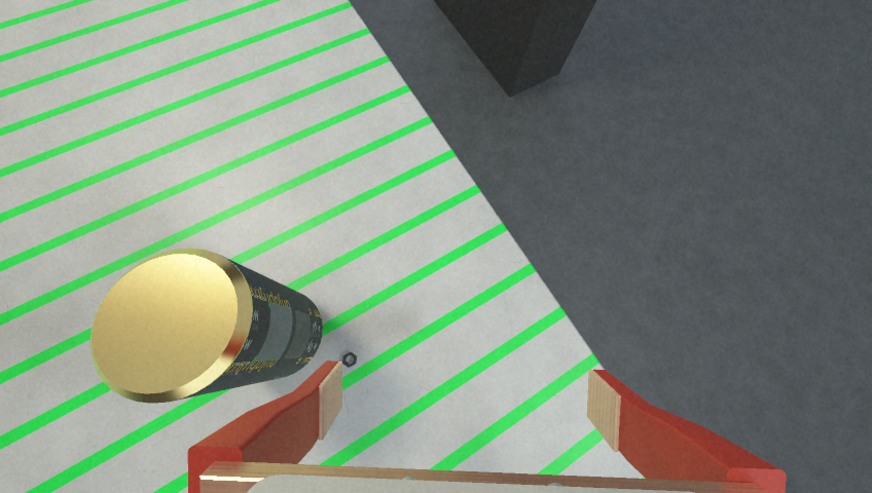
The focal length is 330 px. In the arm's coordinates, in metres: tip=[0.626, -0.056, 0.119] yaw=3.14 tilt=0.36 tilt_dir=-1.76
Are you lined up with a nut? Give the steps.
Nut: at (346, 356)
Spot straight below the gripper: (444, 371)
Error right in the image ≈ -0.075 m
Error up in the image ≈ 0.009 m
Image right, in the arm's axes = (cos(yaw), sin(yaw)) = (cos(3.14), sin(3.14)) = (-1.000, 0.002)
Image up, in the arm's axes = (-sin(yaw), cos(yaw)) = (-0.002, -1.000)
Move = error right × image right + error up × image up = -0.075 × (-1.000, 0.002) + 0.009 × (-0.002, -1.000) = (0.075, -0.009) m
New position = tip + move = (0.626, -0.056) + (0.075, -0.009) = (0.701, -0.065) m
Length of the move = √(0.075² + (-0.009)²) = 0.076 m
Lined up (within 0.02 m)? 0.076 ≥ 0.02, so no
